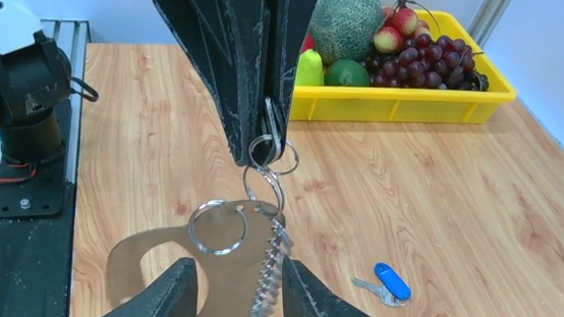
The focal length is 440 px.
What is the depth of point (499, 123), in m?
0.689
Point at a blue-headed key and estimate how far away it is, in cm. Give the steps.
Pixel: (393, 282)
Opposite edges: (376, 264), (408, 298)
Size in the image = sqrt((408 - 376)^2 + (298 - 264)^2) = 47 px
Physical size: about 4.8 cm
Distance = focal length * physical size / size in the image = 440 * 4.8 / 47 = 44.9 cm
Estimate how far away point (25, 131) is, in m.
0.461
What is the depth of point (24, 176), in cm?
48.7
